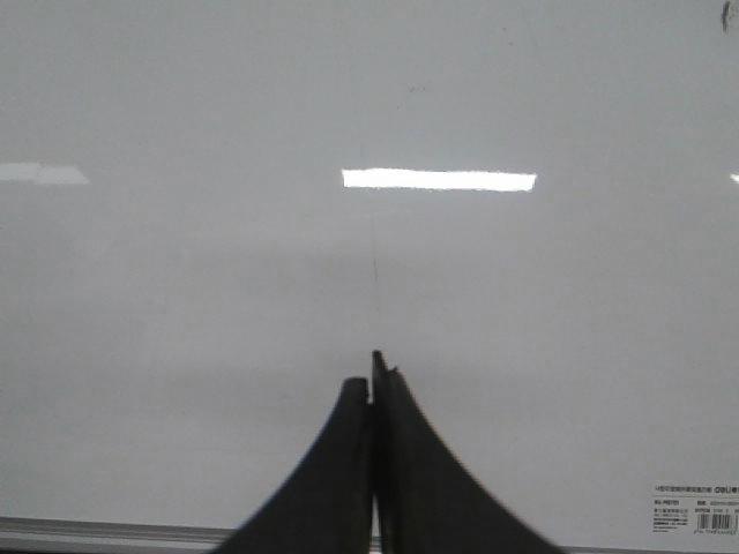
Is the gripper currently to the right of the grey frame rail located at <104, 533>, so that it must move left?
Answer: Yes
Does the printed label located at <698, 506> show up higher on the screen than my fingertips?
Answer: No
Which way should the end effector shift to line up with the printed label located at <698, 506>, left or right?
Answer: right
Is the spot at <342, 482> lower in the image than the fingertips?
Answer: Yes
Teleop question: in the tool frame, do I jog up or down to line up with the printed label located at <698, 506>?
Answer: down
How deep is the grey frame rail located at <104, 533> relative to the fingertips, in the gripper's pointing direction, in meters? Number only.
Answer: 0.154
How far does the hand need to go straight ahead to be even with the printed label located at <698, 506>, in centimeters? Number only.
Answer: 15.0
